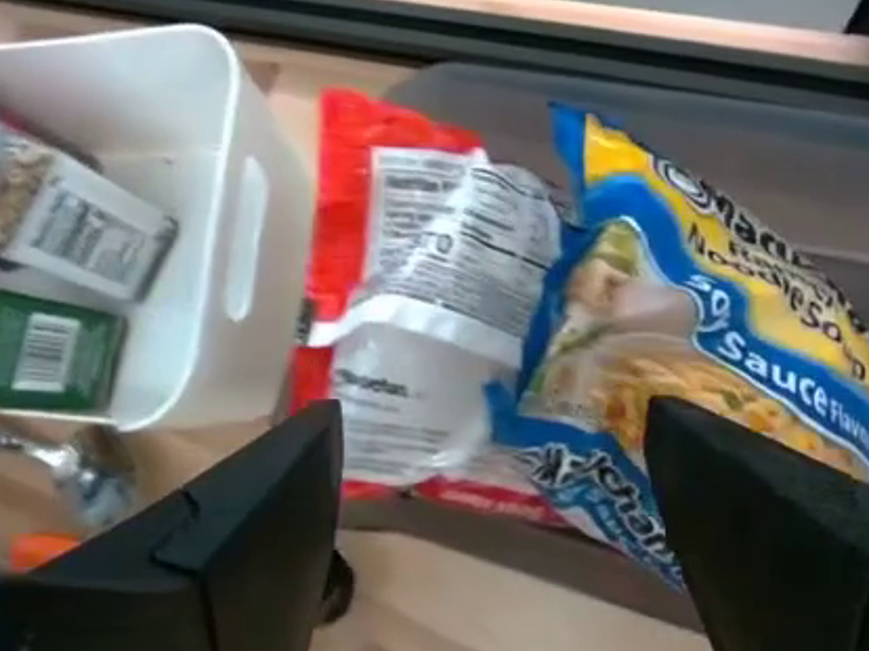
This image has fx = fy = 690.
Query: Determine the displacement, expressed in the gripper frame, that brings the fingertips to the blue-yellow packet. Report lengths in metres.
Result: right by 0.048, up by 0.001, forward by 0.056
